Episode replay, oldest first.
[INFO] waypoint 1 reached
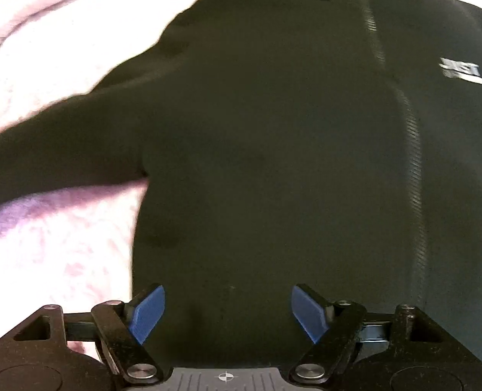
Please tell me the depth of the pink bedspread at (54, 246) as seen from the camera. 22.6 centimeters.
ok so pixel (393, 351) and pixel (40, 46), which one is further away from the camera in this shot Pixel (40, 46).
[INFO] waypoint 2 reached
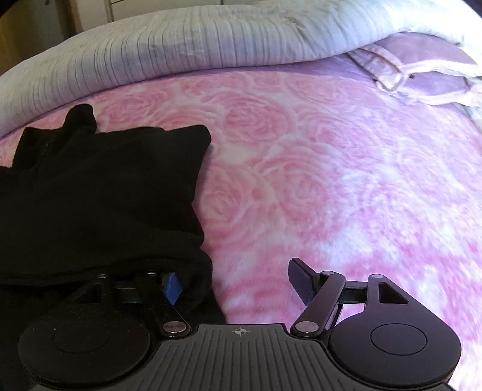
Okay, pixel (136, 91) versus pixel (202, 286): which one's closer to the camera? Pixel (202, 286).
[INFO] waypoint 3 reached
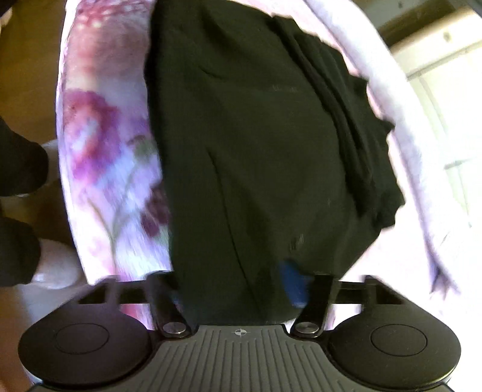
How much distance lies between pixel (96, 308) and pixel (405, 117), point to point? 89.7 centimeters.
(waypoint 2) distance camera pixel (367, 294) 7.4 centimeters.
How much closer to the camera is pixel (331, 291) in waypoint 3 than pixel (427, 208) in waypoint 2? 11.6 centimeters.
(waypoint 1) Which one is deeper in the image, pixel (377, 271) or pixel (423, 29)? Pixel (423, 29).
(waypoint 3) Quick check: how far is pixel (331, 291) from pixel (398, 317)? 2.9 centimeters.
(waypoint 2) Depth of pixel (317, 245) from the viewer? 17.3 centimeters.
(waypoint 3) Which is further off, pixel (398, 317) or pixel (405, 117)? Pixel (405, 117).
